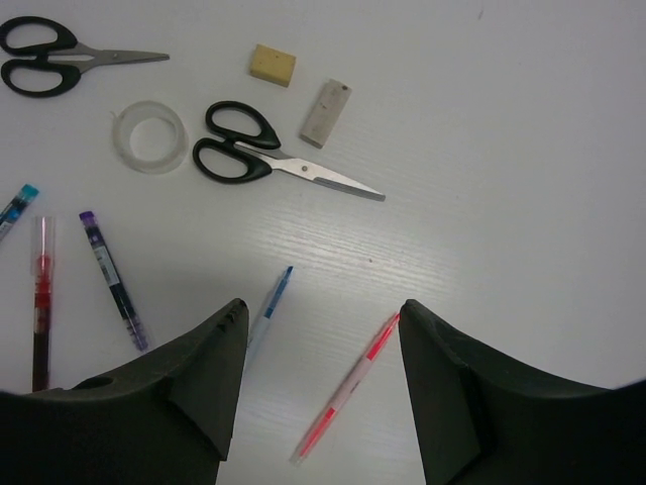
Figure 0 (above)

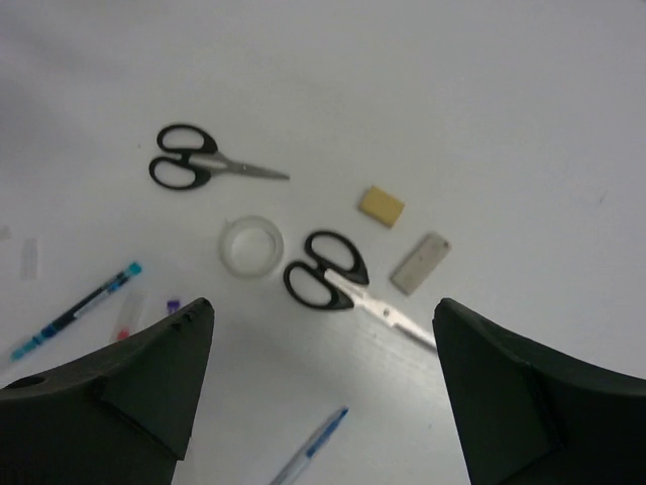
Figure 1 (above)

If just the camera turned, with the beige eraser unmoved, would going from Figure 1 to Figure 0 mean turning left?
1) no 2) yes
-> 1) no
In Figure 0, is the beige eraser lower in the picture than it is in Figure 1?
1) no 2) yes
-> 1) no
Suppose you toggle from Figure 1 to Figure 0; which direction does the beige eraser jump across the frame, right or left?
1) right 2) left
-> 2) left
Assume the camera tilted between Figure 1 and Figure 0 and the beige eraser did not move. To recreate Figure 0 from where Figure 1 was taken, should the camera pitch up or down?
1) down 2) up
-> 1) down
